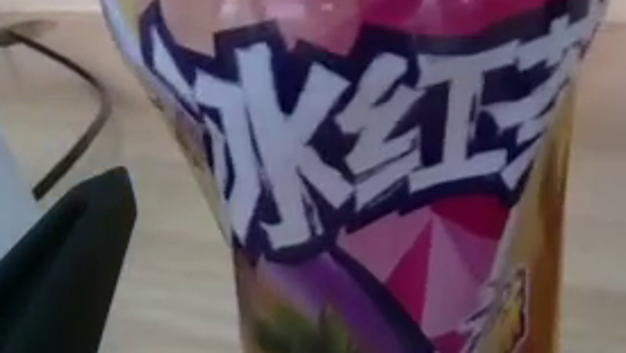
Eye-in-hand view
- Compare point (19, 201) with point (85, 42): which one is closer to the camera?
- point (19, 201)
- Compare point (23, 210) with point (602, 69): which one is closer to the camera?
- point (23, 210)
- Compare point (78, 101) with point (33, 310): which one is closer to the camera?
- point (33, 310)
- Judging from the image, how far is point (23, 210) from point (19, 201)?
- roughly 0.003 metres
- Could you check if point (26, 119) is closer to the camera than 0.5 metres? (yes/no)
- yes
